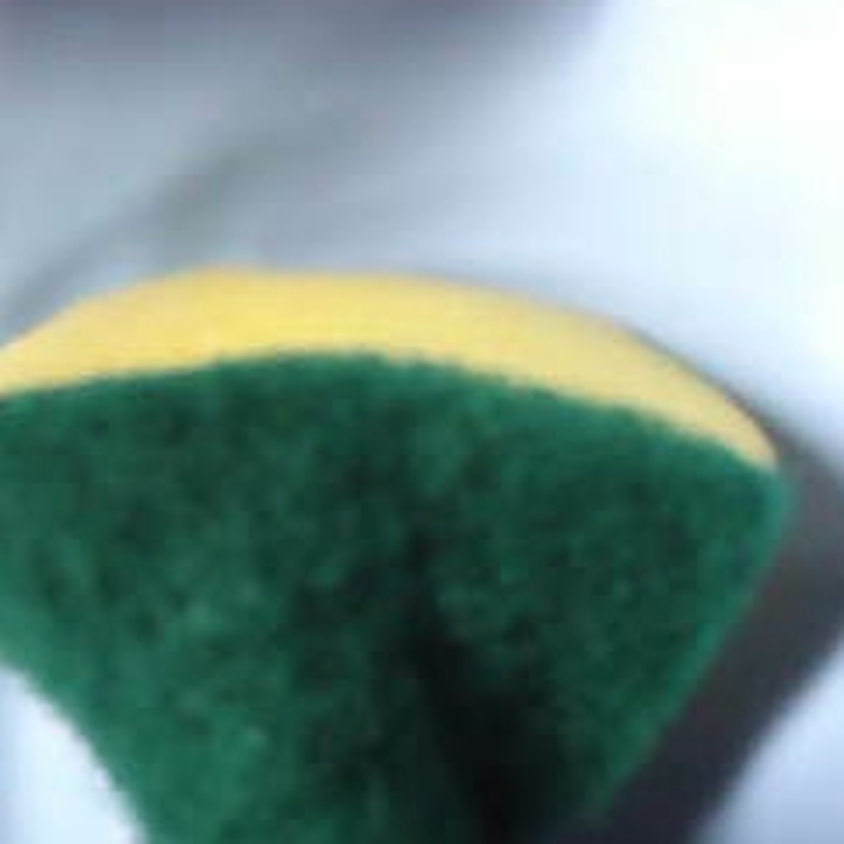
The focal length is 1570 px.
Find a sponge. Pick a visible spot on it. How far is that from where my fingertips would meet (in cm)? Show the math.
Where the fingertips would meet: pixel (359, 811), depth ~ 13.4 cm
Sponge: pixel (369, 562), depth ~ 9.3 cm
Ahead = object depth - fingertip depth = 9.3 - 13.4 = -4.1 cm
Right of the fingertips ~ 0.1 cm
Down from the fingertips ~ -2.3 cm
Straight-line distance = sqrt(ahead**2 + right**2 + down**2) = sqrt((-4.1)**2 + 0.1**2 + (-2.3)**2) = 4.7 cm
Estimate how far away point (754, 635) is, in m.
0.132
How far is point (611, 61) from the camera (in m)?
0.131
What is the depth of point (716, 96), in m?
0.127
